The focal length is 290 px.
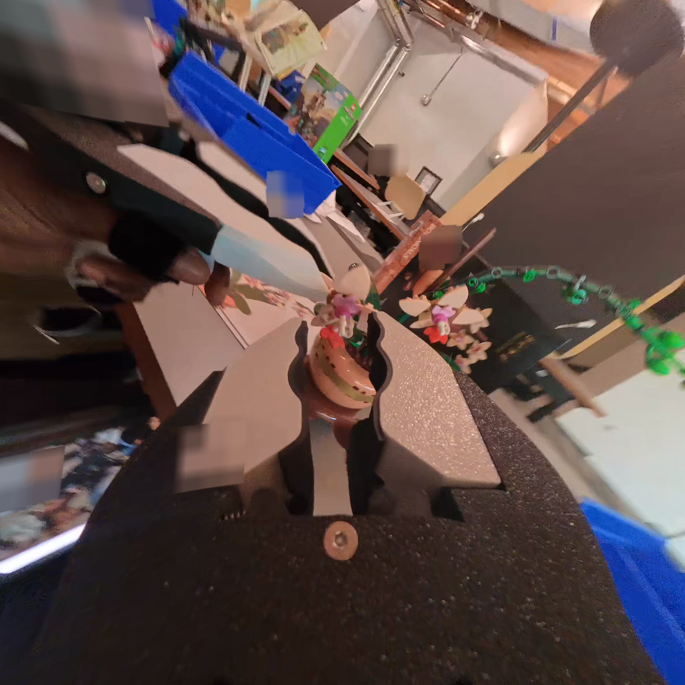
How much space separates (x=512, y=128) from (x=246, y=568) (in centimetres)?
594.7

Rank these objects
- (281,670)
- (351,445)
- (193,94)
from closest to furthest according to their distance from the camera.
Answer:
1. (281,670)
2. (351,445)
3. (193,94)

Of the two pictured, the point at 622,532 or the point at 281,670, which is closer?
the point at 281,670

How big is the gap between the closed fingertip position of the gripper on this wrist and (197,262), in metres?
0.07

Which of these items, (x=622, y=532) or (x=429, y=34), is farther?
(x=429, y=34)

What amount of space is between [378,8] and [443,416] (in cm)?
679.2

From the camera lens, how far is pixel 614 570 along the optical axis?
0.21 meters

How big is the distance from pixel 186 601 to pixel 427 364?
81 mm

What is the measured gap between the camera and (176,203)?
10.0cm

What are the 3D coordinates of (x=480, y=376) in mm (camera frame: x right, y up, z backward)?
(207, -51, -430)

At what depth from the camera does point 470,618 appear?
4.1 centimetres

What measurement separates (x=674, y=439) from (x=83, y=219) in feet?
17.37

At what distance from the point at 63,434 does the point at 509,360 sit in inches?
18.19

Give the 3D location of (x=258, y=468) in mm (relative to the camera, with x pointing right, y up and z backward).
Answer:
(-19, -28, -64)

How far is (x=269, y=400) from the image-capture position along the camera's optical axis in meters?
0.08

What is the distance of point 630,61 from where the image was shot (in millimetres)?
1286

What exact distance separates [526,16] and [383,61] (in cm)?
296.6

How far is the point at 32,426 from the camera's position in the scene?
0.473 ft

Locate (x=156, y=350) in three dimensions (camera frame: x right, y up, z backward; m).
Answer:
(-0.137, -0.006, -0.211)

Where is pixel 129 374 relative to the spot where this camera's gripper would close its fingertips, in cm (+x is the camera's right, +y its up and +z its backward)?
(-14.5, -3.2, -5.5)

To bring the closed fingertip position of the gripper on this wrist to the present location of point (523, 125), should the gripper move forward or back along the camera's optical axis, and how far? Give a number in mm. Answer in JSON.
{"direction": "forward", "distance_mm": 4218}

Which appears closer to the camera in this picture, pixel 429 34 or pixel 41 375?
pixel 41 375

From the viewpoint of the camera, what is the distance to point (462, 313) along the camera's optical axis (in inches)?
7.44

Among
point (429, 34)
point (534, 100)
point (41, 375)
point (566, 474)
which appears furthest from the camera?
point (429, 34)

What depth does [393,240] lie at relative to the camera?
2.13m

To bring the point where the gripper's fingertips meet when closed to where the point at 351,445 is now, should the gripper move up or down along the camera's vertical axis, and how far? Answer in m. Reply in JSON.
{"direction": "down", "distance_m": 0.097}

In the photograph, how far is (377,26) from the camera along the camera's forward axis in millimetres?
4666
